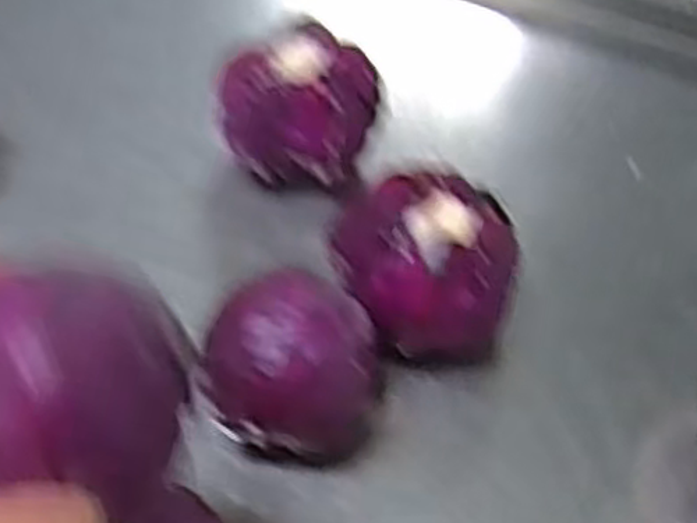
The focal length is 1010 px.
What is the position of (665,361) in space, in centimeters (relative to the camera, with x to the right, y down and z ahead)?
(20.4, 6.4, 64.3)

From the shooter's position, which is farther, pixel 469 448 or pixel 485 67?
pixel 485 67

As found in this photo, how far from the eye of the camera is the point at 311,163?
2.155ft

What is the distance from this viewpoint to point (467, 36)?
0.799 metres

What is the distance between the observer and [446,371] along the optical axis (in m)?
0.621

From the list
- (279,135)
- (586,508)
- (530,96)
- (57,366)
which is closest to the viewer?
(57,366)

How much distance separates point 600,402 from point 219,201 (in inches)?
11.18

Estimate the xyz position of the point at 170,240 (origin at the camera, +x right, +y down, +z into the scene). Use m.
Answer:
(-0.118, -0.014, 0.669)

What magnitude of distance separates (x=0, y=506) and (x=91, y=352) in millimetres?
57

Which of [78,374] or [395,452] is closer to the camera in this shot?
[78,374]

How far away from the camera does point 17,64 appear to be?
2.466 ft

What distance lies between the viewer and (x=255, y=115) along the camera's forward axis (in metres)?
0.647

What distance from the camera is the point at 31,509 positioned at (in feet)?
1.079

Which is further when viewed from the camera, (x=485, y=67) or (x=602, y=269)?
(x=485, y=67)

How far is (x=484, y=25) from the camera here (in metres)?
0.807

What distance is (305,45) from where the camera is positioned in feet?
2.118

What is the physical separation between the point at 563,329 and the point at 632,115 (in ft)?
0.668

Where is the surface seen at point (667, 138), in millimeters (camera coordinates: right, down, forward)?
(240, -92, 753)

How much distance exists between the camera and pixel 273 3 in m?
0.806

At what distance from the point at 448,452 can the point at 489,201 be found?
0.500 feet

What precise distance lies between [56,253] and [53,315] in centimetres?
32.2

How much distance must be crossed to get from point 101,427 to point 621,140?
1.717 ft

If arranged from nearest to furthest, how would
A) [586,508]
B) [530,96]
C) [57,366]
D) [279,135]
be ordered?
[57,366] < [586,508] < [279,135] < [530,96]
